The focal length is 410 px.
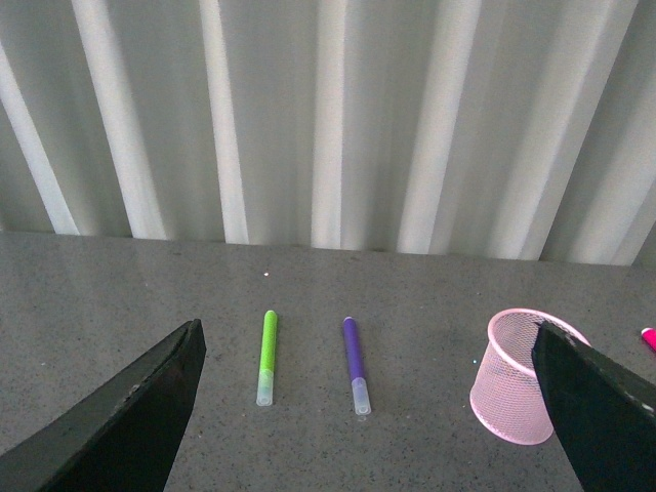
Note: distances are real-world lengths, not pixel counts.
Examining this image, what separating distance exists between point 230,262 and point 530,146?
0.479 metres

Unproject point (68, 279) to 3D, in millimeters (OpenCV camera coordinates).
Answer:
(-371, 39, 579)

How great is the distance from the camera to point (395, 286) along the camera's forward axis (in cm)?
59.5

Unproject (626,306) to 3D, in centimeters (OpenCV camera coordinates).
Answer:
(42.9, 7.9, 58.1)

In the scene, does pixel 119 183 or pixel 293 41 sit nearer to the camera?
pixel 293 41

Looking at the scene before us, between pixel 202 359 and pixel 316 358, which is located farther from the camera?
pixel 316 358

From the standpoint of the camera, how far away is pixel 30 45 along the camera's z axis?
20.89 inches

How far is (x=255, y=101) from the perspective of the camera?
0.559 meters

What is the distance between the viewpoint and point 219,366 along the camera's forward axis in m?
0.452

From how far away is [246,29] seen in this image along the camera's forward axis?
1.660 feet

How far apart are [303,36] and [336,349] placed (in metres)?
0.401

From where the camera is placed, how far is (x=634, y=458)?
0.234ft

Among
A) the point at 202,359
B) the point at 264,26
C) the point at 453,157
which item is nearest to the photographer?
the point at 202,359

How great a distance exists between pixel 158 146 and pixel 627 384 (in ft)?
2.095

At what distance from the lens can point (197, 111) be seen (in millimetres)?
599

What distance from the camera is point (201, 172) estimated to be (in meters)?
0.658

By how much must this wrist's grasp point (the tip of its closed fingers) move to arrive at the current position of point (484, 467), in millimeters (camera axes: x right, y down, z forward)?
(131, 172, 262)

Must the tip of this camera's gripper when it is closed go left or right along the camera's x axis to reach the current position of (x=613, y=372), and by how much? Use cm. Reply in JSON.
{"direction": "right", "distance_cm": 4.7}

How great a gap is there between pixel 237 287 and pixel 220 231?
6.58 inches

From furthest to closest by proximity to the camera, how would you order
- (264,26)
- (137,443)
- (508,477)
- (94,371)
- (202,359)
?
1. (264,26)
2. (94,371)
3. (508,477)
4. (202,359)
5. (137,443)

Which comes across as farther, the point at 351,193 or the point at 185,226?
the point at 185,226

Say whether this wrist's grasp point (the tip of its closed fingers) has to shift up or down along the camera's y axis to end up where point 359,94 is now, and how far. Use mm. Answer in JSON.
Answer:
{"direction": "up", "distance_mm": 230}

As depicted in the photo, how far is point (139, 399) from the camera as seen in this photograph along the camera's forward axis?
0.233 ft

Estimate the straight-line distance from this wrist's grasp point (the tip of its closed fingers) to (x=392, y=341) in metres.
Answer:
0.412

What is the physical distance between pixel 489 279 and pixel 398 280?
0.467ft

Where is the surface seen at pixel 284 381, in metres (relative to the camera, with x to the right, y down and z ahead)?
(-0.047, 0.139, 0.438)

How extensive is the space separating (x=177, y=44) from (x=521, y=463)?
0.633 metres
